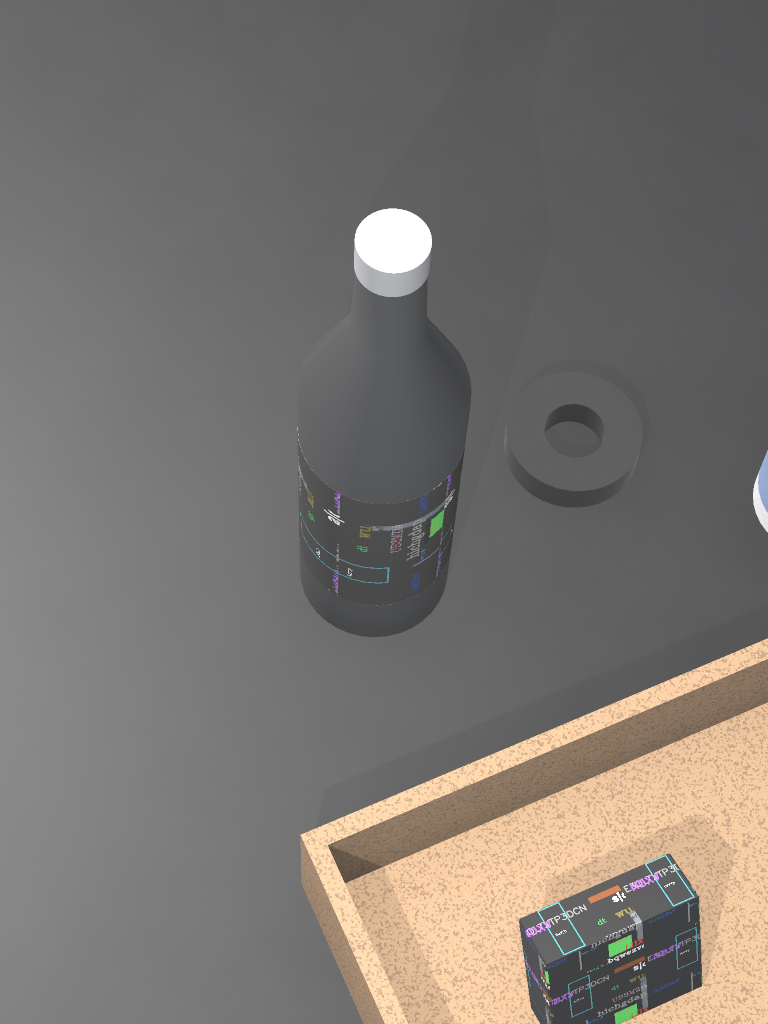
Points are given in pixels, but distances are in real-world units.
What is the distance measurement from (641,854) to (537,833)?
0.167ft

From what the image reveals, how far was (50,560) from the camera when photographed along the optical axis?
3.550 ft

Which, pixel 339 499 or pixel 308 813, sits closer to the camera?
pixel 339 499

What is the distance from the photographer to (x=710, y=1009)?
0.99 m

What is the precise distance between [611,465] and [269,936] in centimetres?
29.9

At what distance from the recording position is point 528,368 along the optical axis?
1141 millimetres

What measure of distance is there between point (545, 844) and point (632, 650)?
0.11 meters

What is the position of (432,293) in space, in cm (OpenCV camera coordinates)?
(2.7, -12.0, 116.1)

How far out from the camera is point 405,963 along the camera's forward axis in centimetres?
99.1

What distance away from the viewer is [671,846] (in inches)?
40.18

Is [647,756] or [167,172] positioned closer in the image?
[647,756]

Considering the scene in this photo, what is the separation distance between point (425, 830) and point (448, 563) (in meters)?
0.14

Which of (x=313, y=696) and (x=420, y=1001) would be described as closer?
(x=420, y=1001)

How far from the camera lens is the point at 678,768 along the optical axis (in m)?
1.04

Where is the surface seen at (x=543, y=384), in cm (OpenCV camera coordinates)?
(8.4, -6.7, 111.5)

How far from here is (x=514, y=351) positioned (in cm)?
114.6

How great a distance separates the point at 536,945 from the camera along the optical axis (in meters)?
0.93
